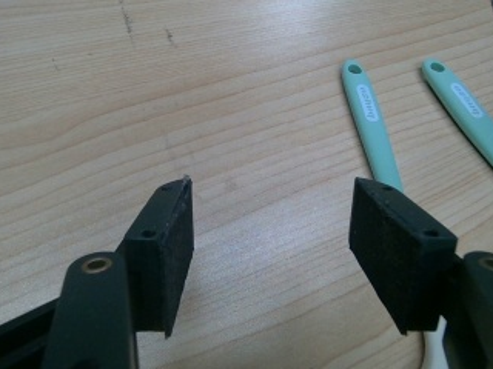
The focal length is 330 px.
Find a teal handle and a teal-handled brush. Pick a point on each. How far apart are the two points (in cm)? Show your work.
Teal handle: pixel (361, 96), depth ≈ 17.3 cm
Teal-handled brush: pixel (472, 119), depth ≈ 17.2 cm
Difference in the image plane ≈ 5.9 cm
Depth difference = 17.3 − 17.2 = 0.1 cm
Straight-line distance = √(difference in the image plane² + depth difference²) = √(5.9² + 0.1²) = 5.9 cm
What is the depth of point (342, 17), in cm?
21.1
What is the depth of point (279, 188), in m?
0.15
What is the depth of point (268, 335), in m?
0.12
